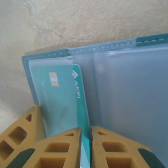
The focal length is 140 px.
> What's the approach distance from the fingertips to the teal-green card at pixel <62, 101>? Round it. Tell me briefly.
2 cm or so.
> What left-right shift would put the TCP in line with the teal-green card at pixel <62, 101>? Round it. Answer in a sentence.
I'd say 2 cm left.
